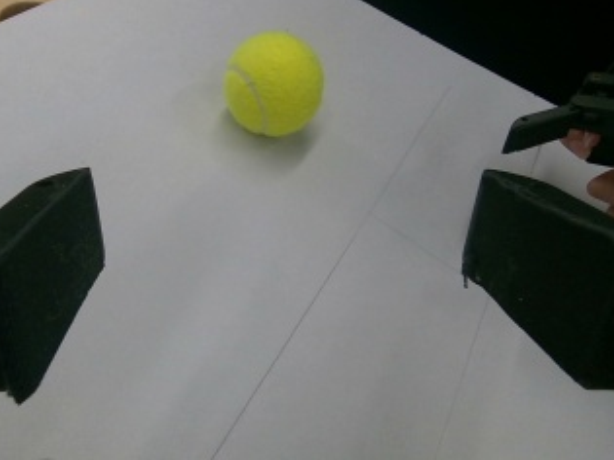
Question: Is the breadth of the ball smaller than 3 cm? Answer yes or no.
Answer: no

